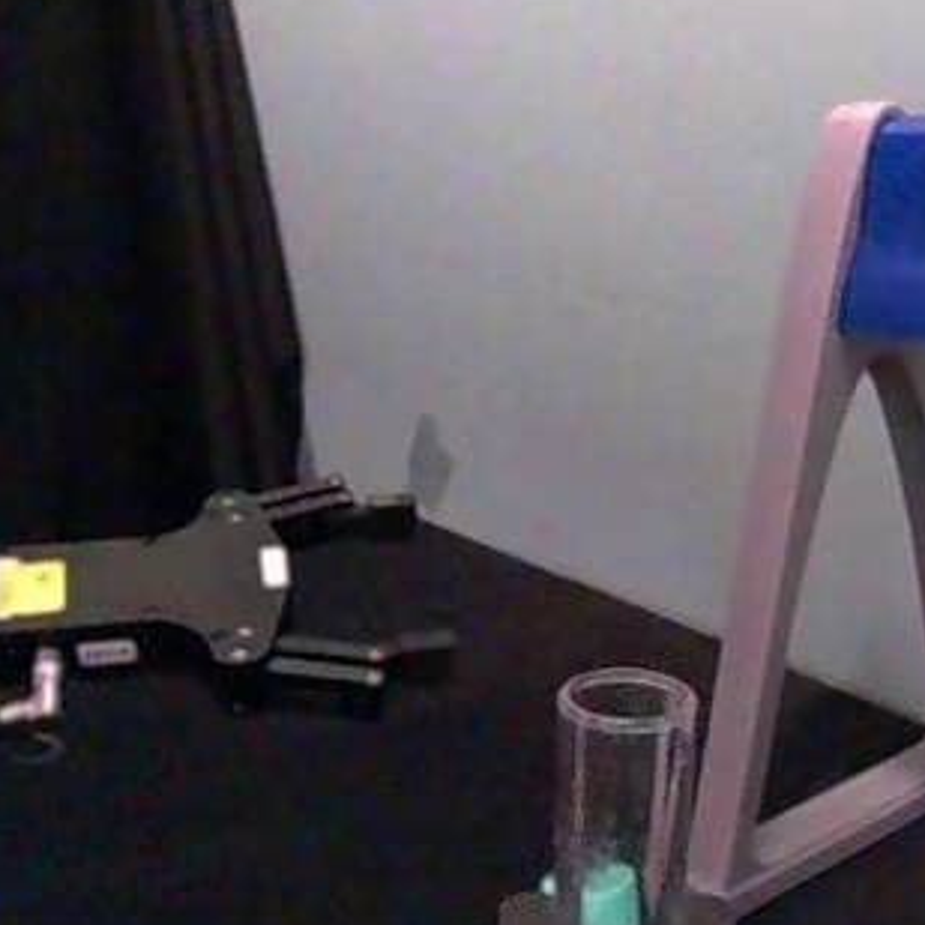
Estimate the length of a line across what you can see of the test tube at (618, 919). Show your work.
True size ≈ 1.4 cm
Edge pixels: (558, 919), (678, 919)
Apparent size = 678 − 558 = 120 px
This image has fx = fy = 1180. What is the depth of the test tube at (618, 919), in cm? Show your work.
Distance from the camera = focal length × true size / apparent size = 1180 × 1.4 / 120 = 13.8 cm
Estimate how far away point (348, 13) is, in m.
0.807
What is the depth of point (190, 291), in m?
0.966
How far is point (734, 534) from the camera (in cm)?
64.2
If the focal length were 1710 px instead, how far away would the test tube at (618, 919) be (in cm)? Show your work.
Distance from the camera = focal length × true size / apparent size = 1710 × 1.4 / 120 = 19.9 cm
